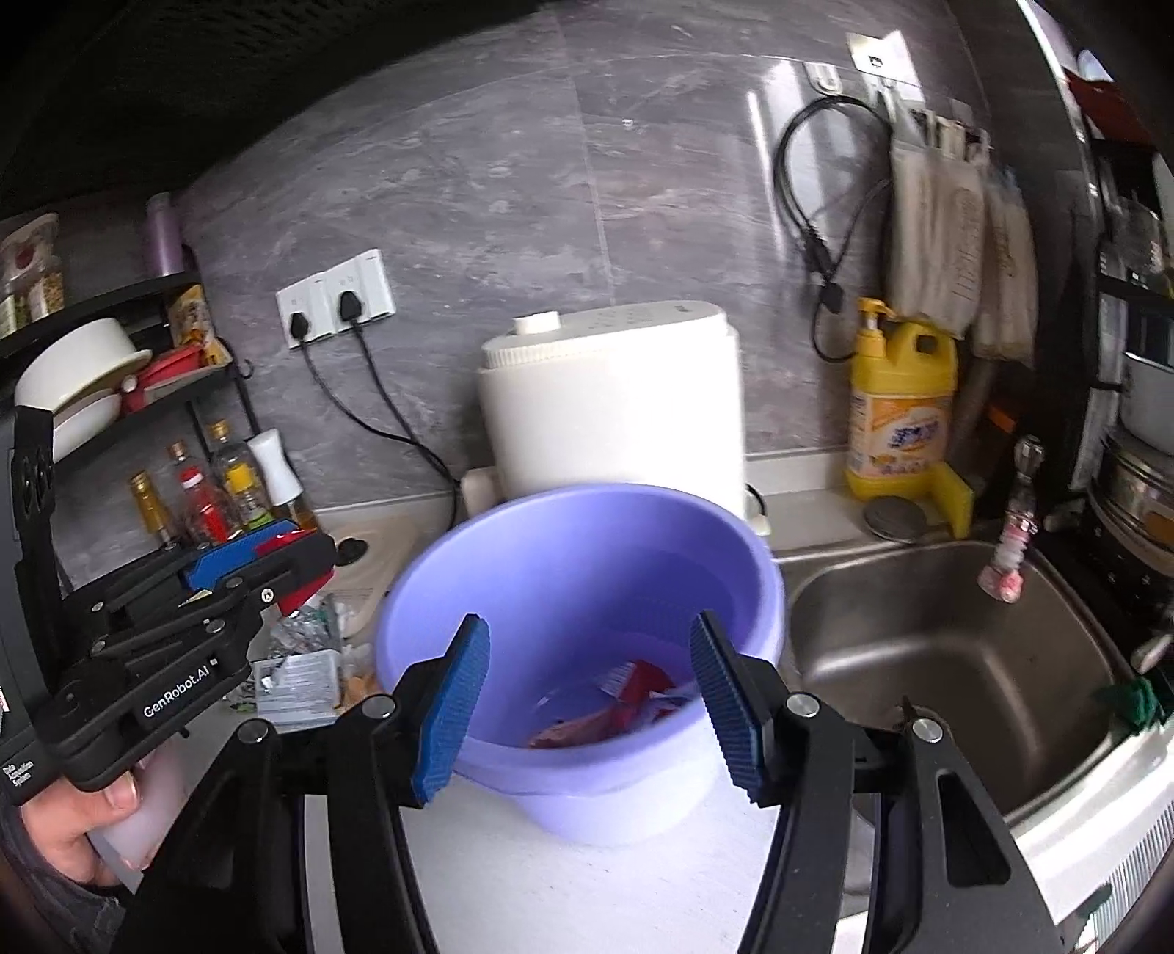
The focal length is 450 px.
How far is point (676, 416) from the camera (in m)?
0.290
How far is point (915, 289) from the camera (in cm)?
35.0
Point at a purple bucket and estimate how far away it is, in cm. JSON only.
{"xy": [593, 577], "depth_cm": 30.9}
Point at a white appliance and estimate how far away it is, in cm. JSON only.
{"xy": [625, 392], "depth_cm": 28.2}
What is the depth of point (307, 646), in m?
0.352
